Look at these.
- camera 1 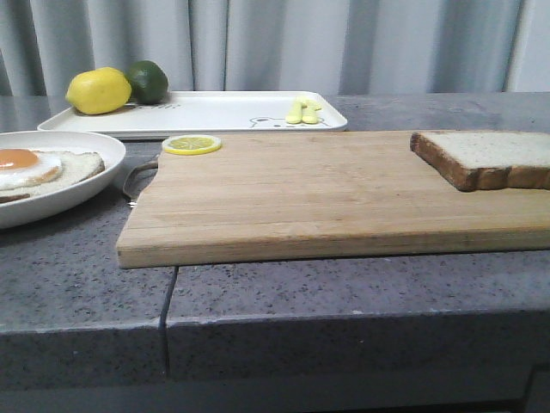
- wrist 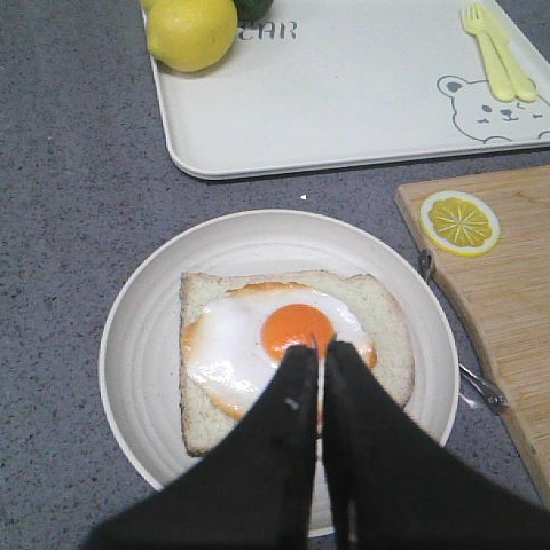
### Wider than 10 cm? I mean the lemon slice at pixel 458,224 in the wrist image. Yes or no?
No

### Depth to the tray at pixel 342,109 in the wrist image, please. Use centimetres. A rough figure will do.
49

